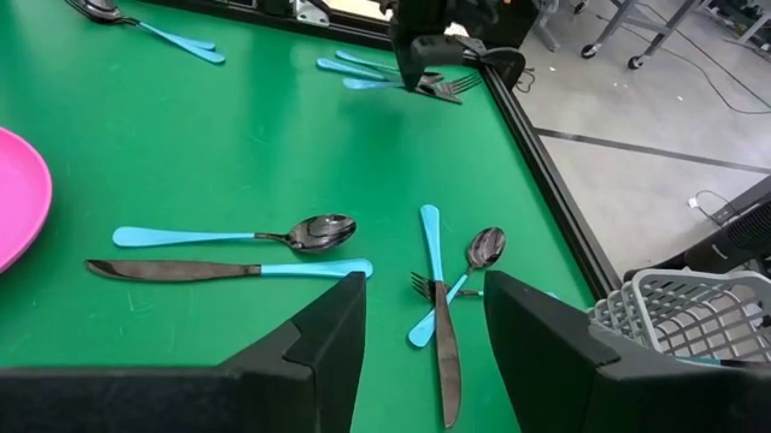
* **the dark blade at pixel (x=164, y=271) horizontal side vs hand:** left
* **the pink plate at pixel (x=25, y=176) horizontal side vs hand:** left
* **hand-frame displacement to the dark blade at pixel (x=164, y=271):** left by 19.0 cm, down by 9.4 cm, forward by 18.1 cm
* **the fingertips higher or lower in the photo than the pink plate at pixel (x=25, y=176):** lower
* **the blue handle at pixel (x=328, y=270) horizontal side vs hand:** left
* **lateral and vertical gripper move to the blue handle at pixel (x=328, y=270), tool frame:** left by 6.5 cm, down by 11.4 cm
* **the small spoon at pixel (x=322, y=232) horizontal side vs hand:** left
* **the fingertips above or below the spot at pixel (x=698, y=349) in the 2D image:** above
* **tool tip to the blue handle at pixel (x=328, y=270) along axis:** 22.1 cm
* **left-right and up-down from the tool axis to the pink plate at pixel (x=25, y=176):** left by 30.1 cm, down by 2.2 cm
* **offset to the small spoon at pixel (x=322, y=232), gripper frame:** left by 7.1 cm, down by 8.4 cm, forward by 23.6 cm
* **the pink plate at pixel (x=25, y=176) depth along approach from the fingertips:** 20.6 cm
